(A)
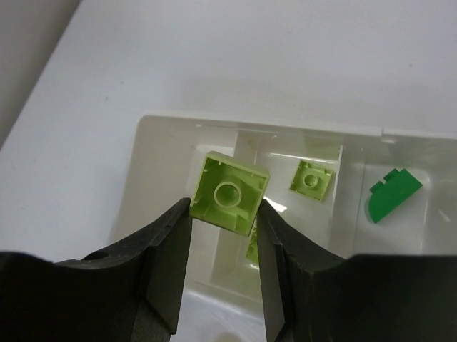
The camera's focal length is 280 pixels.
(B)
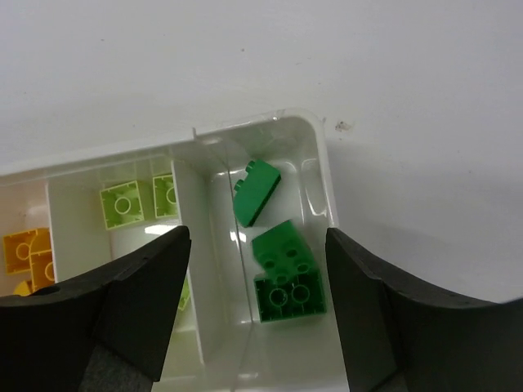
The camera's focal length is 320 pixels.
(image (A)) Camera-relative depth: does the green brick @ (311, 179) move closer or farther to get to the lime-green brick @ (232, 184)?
closer
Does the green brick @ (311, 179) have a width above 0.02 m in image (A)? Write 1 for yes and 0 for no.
1
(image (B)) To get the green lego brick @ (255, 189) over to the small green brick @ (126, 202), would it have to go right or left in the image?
left
